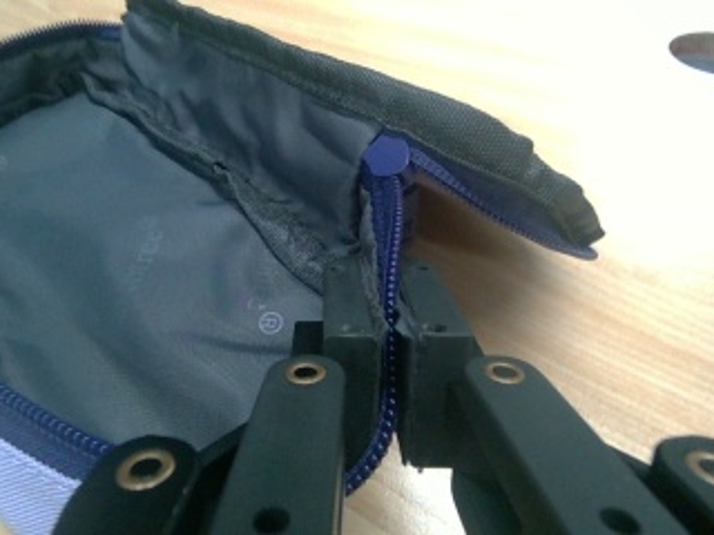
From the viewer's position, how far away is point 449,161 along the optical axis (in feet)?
0.462

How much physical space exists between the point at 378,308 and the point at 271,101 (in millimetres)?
117

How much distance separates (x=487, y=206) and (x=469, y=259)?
0.046m

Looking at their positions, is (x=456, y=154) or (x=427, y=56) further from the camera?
(x=427, y=56)

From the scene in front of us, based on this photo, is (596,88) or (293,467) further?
(596,88)

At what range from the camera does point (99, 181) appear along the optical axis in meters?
0.202

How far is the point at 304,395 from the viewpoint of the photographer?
6.5cm

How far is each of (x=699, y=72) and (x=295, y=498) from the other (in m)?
0.317

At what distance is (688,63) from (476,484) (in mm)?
307

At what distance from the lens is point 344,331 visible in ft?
0.261

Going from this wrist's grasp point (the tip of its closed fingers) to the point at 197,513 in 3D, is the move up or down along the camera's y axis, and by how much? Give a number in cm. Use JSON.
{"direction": "down", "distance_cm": 2.2}

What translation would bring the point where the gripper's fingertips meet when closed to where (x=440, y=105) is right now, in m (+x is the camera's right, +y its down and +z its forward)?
(0.020, -0.052, 0.024)

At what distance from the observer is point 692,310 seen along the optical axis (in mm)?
179

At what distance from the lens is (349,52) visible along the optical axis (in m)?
0.299

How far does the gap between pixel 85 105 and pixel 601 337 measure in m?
0.235

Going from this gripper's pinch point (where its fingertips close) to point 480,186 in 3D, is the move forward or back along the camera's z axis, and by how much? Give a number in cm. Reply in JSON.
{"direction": "forward", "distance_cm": 3.1}

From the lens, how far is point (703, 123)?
9.53 inches

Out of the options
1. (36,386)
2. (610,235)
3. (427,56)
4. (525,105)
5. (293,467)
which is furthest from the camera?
(427,56)

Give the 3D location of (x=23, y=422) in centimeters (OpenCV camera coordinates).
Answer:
(-6.1, 2.8, 8.6)

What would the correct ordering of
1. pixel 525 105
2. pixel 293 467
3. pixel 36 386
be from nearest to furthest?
1. pixel 293 467
2. pixel 36 386
3. pixel 525 105

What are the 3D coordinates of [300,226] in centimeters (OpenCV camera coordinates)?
(-2.2, -1.6, 18.6)

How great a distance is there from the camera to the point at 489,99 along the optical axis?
0.263 m

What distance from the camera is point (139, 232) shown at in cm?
19.2

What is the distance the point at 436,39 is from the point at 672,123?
0.462 ft

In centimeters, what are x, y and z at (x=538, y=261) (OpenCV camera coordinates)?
(7.2, -0.2, 19.5)

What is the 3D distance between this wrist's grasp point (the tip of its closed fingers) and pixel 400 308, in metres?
0.025

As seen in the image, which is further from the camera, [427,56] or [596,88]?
[427,56]
